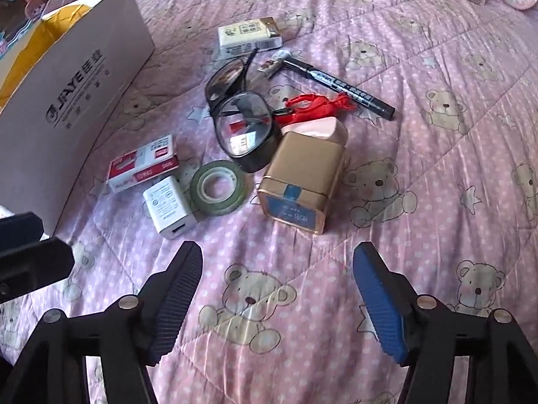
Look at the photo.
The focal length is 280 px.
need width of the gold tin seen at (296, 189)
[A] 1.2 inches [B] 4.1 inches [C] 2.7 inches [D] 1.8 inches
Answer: [D] 1.8 inches
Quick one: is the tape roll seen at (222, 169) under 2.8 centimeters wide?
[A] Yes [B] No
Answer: [B] No
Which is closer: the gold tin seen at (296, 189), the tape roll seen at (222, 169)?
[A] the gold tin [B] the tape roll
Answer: [A] the gold tin
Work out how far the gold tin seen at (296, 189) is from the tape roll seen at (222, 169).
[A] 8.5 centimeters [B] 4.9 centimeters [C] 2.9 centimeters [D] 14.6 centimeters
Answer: [A] 8.5 centimeters
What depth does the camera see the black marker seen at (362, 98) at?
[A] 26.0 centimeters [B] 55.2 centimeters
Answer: [A] 26.0 centimeters
